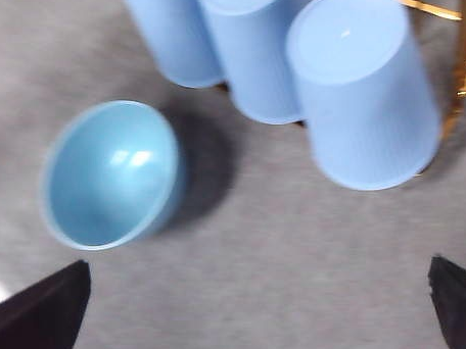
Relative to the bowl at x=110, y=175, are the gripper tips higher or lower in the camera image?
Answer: lower
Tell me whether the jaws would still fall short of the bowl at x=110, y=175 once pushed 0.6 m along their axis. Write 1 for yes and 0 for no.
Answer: 0
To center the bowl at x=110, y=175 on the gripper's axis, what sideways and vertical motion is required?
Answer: left 132 mm, down 85 mm
